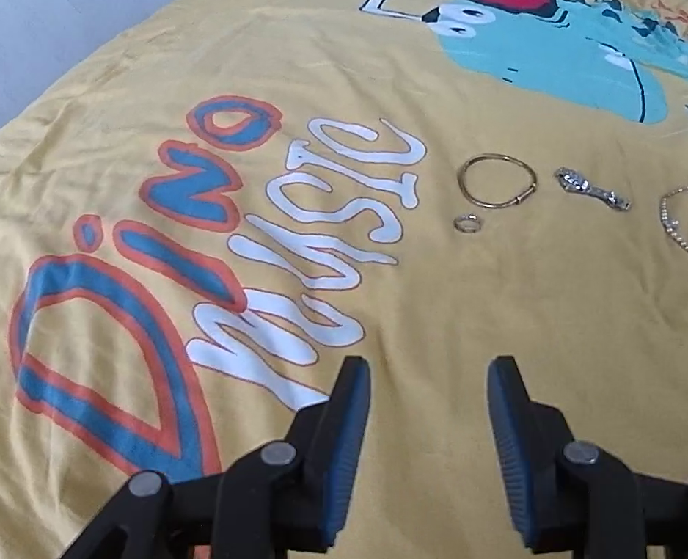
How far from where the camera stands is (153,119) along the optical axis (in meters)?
0.439

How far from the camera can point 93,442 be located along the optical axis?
22.6 cm

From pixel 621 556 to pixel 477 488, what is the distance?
17.7 centimetres

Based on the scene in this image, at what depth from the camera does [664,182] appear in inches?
13.67

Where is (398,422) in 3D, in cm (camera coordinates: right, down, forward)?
(2.8, 7.8, 23.6)

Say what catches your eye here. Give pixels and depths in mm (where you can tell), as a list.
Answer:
- small ring (467,223)
- silver watch (592,188): 348 mm
- gold bangle (499,180)

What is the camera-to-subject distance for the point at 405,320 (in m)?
0.277

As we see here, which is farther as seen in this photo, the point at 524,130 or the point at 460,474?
the point at 524,130

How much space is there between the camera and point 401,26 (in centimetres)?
55.0

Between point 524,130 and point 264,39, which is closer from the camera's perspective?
point 524,130

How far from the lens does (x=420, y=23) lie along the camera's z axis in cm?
55.9

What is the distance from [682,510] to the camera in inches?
2.23

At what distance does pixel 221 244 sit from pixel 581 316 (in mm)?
254

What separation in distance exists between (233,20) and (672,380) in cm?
71.0

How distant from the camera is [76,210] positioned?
1.177ft

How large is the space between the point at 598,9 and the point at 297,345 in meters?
0.800

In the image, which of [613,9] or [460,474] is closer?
[460,474]

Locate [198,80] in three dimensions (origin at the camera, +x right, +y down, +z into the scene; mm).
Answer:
(-182, -229, 481)
